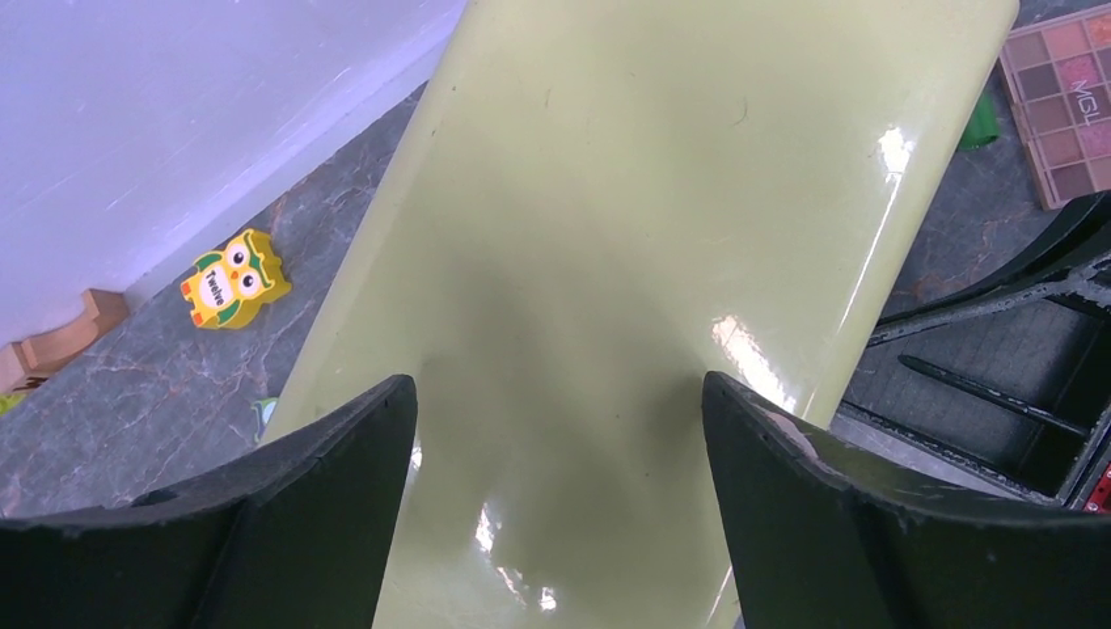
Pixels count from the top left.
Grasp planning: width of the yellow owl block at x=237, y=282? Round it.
About 0.07 meters

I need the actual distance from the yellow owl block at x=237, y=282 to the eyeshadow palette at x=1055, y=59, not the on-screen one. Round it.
About 0.51 meters

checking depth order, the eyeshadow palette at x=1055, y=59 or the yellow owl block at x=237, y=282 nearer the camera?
The eyeshadow palette

